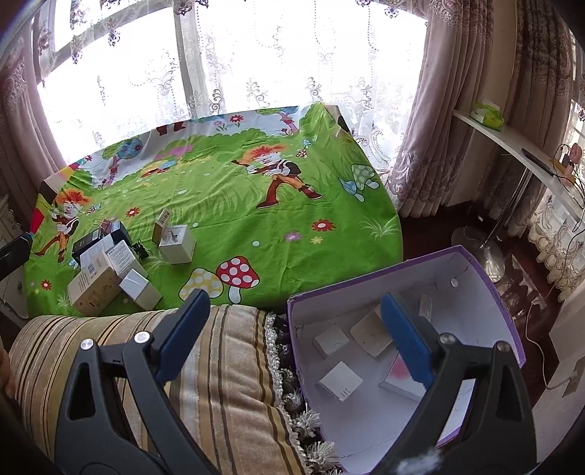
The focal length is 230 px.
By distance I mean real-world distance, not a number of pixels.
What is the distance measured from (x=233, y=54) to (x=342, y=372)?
86.3cm

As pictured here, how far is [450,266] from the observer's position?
33.1cm

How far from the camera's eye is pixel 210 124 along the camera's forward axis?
24.97 inches

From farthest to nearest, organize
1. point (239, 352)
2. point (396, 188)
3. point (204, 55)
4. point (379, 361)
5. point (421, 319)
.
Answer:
point (396, 188), point (204, 55), point (379, 361), point (239, 352), point (421, 319)

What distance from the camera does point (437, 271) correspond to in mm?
340

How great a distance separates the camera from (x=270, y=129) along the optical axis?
0.624m

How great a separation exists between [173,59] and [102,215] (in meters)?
0.576

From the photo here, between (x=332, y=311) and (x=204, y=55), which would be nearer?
(x=332, y=311)

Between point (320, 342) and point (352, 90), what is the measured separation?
2.820ft

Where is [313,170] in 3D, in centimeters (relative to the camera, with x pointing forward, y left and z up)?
(47.5, -3.7, 12.2)

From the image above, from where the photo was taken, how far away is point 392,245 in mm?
321

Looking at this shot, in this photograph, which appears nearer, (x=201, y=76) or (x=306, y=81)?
(x=201, y=76)

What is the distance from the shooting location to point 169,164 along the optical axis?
546 mm

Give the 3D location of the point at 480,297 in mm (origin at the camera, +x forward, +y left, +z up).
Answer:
(266, -305, -118)

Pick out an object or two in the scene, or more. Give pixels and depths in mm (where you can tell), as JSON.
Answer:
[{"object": "loose cardboard boxes", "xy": [110, 270], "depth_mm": 238}, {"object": "purple-rimmed white bin", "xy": [486, 292]}]

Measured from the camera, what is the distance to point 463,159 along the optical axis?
2.973ft

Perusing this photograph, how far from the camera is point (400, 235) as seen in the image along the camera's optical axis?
0.335 m

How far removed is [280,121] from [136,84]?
0.554 metres
